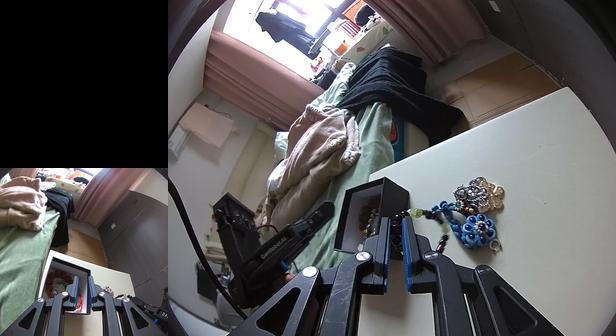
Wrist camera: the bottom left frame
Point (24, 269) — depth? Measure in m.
Relative to the camera, point (24, 269) sits at a depth of 0.168m.

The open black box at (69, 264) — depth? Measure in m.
Relative to the camera, the open black box at (69, 264) sits at a depth of 0.193m.

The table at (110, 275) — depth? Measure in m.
Relative to the camera, the table at (110, 275) sits at a depth of 0.326m.

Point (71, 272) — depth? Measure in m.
Relative to the camera, point (71, 272) sits at a depth of 0.210m.

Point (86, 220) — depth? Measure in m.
Relative to the camera, point (86, 220) sits at a depth of 1.538m.

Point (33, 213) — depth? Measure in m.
Relative to the camera, point (33, 213) sits at a depth of 0.248m.

